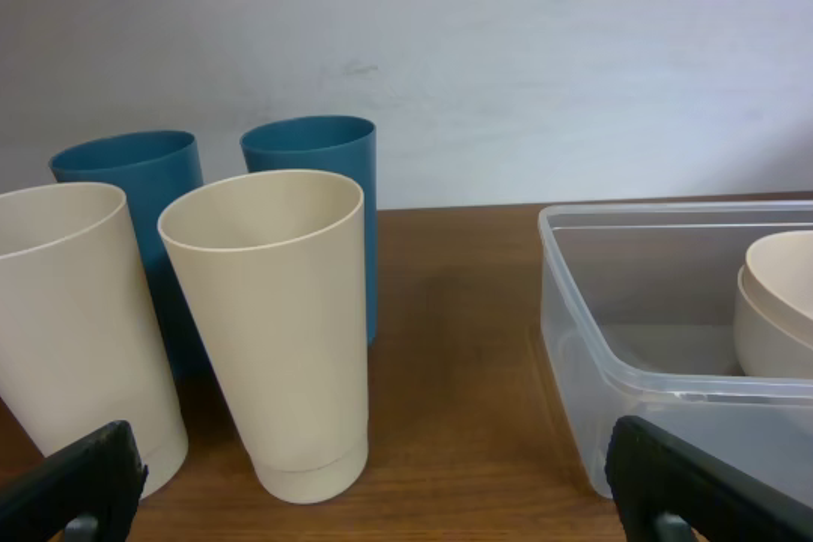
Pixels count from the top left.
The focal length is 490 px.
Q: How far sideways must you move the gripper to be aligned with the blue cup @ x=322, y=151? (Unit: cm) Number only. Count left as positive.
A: 3.3
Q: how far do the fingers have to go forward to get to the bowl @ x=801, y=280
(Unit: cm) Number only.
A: 23.2
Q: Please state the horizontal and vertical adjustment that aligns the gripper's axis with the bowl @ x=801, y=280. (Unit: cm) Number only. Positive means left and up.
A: -29.7, -8.3
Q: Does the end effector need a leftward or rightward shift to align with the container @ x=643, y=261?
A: right
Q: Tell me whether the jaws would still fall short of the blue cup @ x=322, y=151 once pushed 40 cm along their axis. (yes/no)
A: No.
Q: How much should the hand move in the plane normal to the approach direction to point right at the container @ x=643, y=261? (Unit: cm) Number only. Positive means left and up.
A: -19.7, -8.0
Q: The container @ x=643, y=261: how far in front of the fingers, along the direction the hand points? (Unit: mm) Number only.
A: 260
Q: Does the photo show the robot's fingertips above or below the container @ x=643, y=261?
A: Below.
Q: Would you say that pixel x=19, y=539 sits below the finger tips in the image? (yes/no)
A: Yes.
